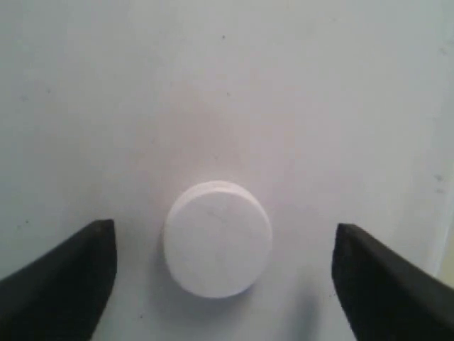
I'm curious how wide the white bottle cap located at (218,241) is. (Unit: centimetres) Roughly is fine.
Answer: I'd put it at 4 centimetres.
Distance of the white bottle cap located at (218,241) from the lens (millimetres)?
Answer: Its depth is about 123 millimetres.
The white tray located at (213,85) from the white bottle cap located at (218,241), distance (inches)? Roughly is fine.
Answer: ~2 inches
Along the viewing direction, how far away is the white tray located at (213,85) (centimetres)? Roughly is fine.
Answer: That's 13 centimetres.
